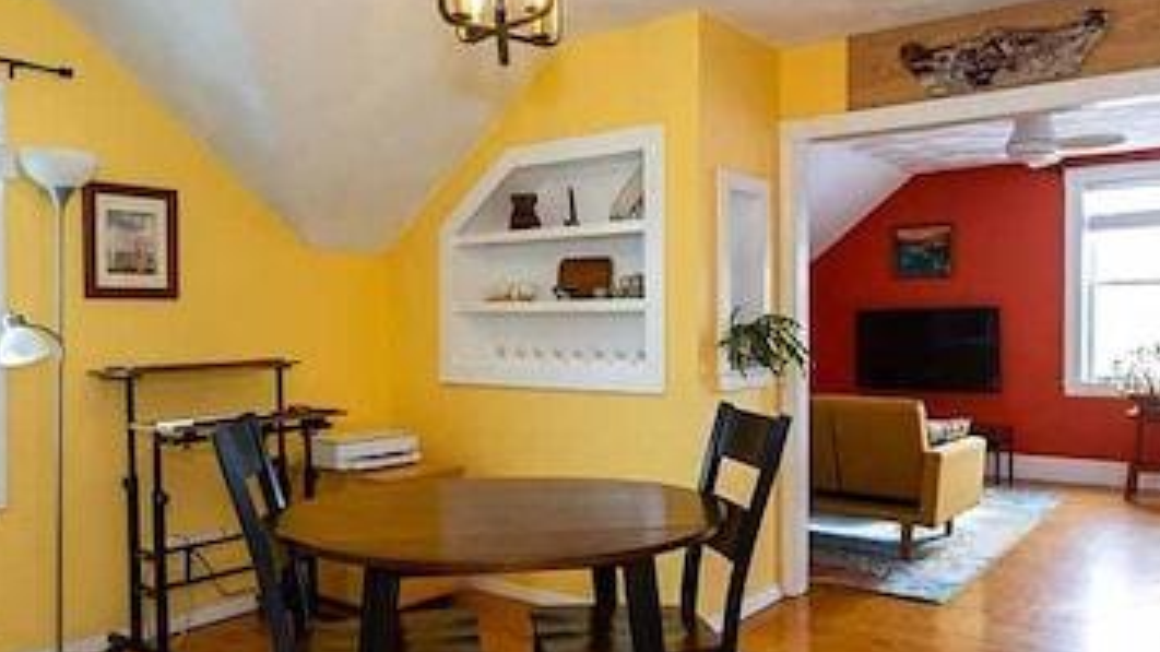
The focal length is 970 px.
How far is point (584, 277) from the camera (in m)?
4.324
